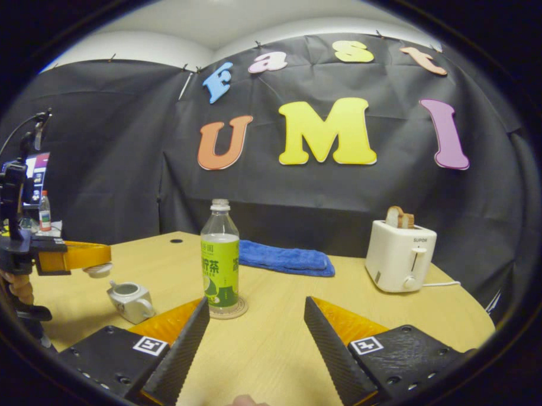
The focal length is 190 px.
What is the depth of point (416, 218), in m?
0.44
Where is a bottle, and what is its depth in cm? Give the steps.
Position in the image: (218, 232)
Edge pixels: (202, 257), (238, 257)
Size in the image = 238 − 202 = 36 px
True size ≈ 5.5 cm
Depth = focal length × true size / size in the image = 190 × 5.5 / 36 = 29.0 cm
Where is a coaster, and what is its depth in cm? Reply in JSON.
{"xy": [242, 306], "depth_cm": 31.2}
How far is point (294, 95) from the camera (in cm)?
65.5
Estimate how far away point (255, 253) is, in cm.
57.2
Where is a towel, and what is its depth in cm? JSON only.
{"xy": [289, 260], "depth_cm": 51.1}
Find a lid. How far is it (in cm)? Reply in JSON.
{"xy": [221, 205], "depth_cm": 28.3}
